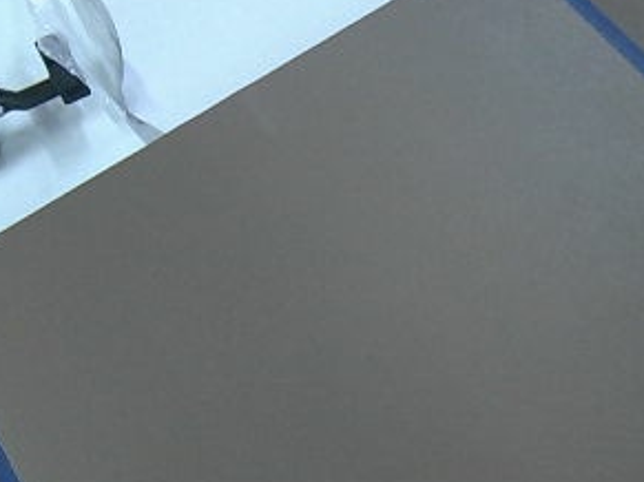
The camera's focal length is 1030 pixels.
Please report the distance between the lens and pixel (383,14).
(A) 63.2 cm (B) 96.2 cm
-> A
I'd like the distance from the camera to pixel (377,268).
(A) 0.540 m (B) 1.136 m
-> A
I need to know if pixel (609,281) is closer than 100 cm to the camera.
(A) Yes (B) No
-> A
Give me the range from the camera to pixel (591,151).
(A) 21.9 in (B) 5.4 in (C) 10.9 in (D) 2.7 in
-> A
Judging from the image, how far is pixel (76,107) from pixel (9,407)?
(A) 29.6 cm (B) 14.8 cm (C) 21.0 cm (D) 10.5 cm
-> A
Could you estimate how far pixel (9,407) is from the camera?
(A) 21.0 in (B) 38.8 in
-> A
